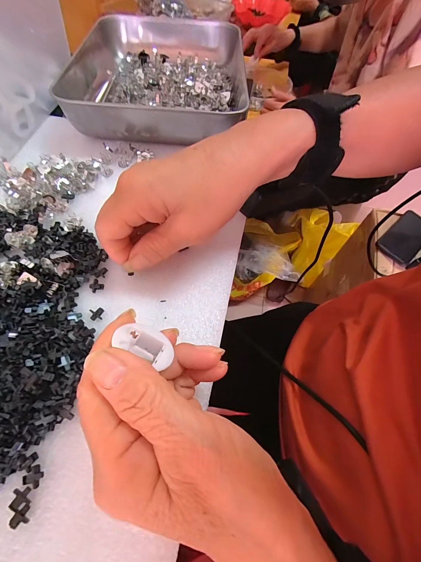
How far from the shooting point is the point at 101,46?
370 mm

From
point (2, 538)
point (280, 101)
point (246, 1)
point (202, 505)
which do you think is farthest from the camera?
point (246, 1)

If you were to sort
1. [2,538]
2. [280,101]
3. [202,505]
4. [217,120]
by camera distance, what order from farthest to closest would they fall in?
[280,101], [217,120], [2,538], [202,505]

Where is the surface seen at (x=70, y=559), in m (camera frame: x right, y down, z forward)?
(-0.072, 0.144, 0.138)

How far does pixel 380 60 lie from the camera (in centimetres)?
65.4

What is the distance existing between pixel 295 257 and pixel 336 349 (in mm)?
822

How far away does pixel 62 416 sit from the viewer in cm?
16.5

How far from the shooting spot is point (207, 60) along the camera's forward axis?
1.306ft

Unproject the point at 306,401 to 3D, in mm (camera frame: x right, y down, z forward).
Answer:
(98, 122, 271)

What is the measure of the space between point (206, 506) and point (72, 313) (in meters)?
0.15

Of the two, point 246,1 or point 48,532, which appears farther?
point 246,1

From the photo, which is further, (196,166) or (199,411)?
(196,166)

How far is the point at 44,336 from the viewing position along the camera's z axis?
18.0cm

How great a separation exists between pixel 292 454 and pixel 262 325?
0.704 ft

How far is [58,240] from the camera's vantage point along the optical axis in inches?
8.94

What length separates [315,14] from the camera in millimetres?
1224

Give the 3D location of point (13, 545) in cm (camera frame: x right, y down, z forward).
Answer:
(-10.3, 13.8, 13.9)

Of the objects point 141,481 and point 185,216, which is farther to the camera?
point 185,216

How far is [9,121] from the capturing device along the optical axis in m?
0.27

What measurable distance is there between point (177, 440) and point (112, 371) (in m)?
0.04

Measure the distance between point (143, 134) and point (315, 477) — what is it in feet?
1.23

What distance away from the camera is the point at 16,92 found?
0.28 m
